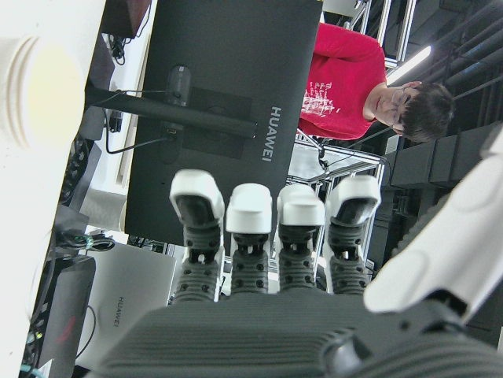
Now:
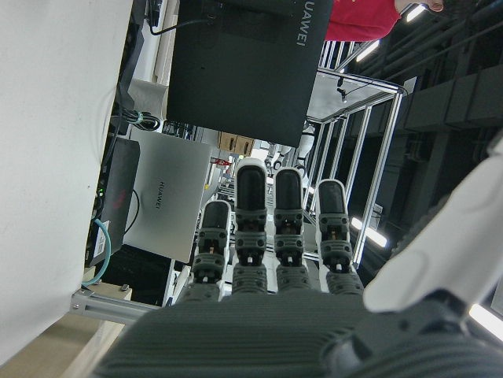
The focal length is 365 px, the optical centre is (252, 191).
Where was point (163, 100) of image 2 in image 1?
[121, 213]
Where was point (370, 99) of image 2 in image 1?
[353, 166]
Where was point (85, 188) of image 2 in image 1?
[6, 357]
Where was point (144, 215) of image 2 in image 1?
[101, 333]
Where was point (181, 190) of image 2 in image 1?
[142, 307]
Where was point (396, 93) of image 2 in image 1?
[378, 163]
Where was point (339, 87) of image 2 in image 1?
[321, 158]
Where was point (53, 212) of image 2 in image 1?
out of view
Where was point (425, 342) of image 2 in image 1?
on the gripper
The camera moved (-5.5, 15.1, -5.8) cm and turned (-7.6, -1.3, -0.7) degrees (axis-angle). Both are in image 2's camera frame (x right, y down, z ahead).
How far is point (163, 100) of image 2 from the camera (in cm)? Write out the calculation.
Match in image 1: (121, 213)
Lens distortion: small
Without the rotation = (121, 213) rotated by (7.6, 1.3, 0.7) degrees = (130, 163)
Shift in y = 163 - 100 = 63 px
Pixels from centre = 163 - 191 = -28 px
Depth = (focal length * move down - pixels from centre * move ahead) / shift = (365 * 15.1 - (-28) * (-5.8)) / 63 = (5511.5 - 162.4) / 63 = 5349.1 / 63 = 84.9 cm
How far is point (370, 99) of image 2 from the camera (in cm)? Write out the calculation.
Match in image 1: (353, 166)
Lens distortion: small
Without the rotation = (353, 166) rotated by (7.6, 1.3, 0.7) degrees = (365, 118)
Shift in y = 118 - 99 = 19 px
Pixels from centre = 118 - 191 = -73 px
Depth = (focal length * move down - pixels from centre * move ahead) / shift = (365 * 15.1 - (-73) * (-5.8)) / 19 = (5511.5 - 423.4) / 19 = 5088.1 / 19 = 267.8 cm
